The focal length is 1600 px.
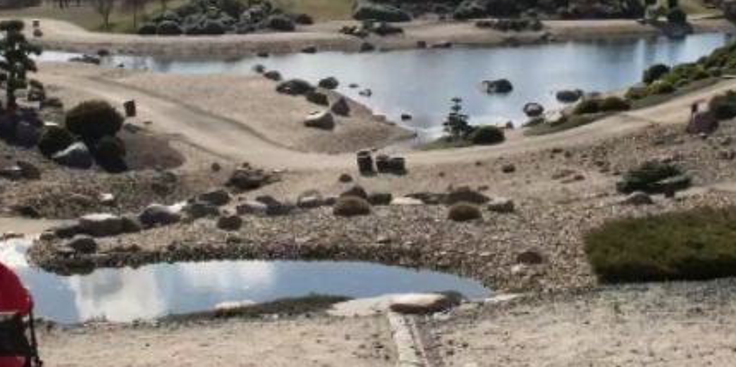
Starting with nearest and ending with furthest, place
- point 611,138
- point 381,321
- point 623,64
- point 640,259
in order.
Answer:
point 381,321, point 640,259, point 611,138, point 623,64

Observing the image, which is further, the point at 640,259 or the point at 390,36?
the point at 390,36

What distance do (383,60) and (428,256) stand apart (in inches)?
1764

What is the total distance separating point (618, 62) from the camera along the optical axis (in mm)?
66470

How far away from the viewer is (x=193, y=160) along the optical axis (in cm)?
3758

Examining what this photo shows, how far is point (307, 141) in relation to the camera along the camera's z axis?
4272 cm

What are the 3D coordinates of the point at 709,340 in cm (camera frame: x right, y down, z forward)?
(282, 130, 1358)

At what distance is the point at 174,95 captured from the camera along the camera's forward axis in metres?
48.0

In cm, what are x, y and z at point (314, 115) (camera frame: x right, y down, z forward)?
(-150, -191, 4517)

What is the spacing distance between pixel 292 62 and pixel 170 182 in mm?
34579

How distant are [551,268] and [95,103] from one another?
18.3 meters

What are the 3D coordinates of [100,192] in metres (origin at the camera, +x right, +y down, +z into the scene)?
(-5.43, 0.20, 32.20)

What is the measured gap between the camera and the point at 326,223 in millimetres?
27200

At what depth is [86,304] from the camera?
22.1 meters

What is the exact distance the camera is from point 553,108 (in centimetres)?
5090

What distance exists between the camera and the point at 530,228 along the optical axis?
25235 millimetres

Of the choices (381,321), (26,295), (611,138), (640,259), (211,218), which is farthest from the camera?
(611,138)

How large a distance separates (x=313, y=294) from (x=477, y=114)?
29225 mm

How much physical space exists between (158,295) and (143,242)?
3653 millimetres

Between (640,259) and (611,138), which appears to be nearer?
(640,259)

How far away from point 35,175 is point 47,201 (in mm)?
2734

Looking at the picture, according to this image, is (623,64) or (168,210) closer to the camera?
(168,210)

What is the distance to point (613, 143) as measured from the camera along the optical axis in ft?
118
